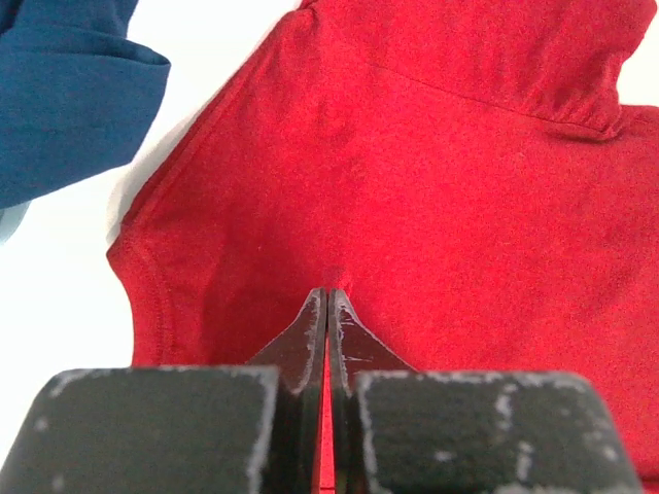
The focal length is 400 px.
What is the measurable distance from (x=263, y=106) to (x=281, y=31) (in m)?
0.043

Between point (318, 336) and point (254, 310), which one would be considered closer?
point (318, 336)

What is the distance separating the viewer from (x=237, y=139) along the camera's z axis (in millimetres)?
228

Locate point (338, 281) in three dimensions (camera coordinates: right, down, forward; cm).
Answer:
(0.3, 2.3, 24.4)

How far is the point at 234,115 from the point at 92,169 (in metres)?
0.086

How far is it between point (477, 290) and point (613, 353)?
121 mm

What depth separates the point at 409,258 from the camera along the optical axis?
0.253 m

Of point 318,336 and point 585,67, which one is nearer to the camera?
point 318,336

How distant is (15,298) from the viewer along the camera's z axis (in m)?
0.217

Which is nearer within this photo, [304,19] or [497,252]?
[304,19]

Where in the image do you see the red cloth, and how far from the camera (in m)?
[412, 185], 0.248 m

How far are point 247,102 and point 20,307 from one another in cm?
17.2

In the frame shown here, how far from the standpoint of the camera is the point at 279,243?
0.237 metres

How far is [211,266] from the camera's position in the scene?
23.0 centimetres

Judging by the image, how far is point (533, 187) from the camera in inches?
10.33

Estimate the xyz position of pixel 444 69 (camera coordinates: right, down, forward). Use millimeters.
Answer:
(68, -108, 245)

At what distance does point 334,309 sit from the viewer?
4.67 inches

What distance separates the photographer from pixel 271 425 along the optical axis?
0.036m
